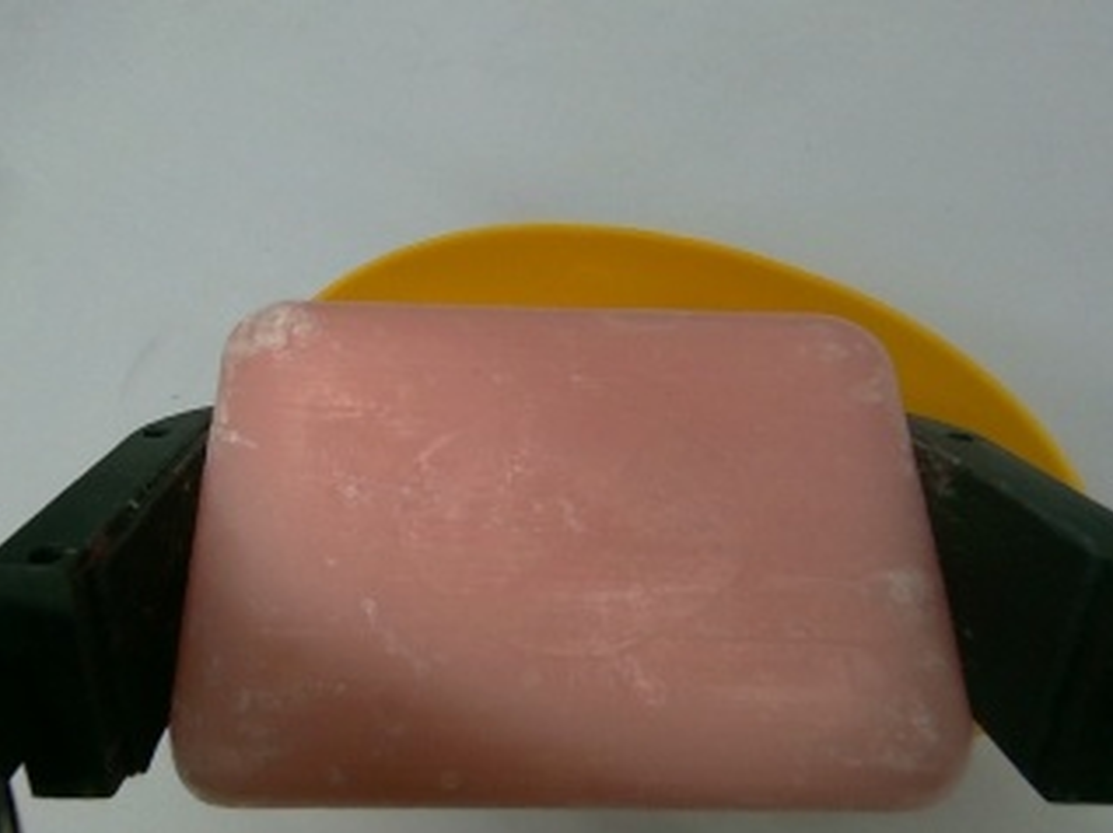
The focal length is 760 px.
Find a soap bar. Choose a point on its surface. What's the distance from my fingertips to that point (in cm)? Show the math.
Where the fingertips would meet: pixel (542, 463), depth: about 11.2 cm
Soap bar: pixel (568, 575), depth: about 7.3 cm
Forward = object depth - fingertip depth = 7.3 - 11.2 = -3.9 cm
Right of the fingertips: about 0.0 cm
Down from the fingertips: about 0.9 cm
Straight-line distance = sqrt(forward^2 + right^2 + down^2) = sqrt((-3.9)^2 + 0.0^2 + 0.9^2) = 4.0 cm
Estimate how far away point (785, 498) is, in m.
0.08
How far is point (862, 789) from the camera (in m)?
0.07
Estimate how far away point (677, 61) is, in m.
0.21
